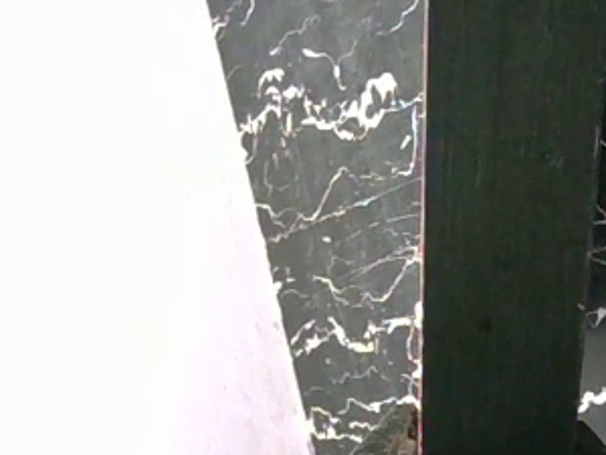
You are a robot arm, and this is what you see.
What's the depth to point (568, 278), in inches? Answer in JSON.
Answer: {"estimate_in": 4.0}
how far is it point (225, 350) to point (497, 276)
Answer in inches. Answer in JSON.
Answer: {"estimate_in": 21.8}
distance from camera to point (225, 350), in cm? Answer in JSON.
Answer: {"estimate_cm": 64.6}
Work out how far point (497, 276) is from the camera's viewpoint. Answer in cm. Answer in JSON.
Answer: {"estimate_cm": 10.3}
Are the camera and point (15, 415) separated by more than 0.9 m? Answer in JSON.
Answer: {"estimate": false}
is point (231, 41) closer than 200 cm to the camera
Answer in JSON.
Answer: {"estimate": true}
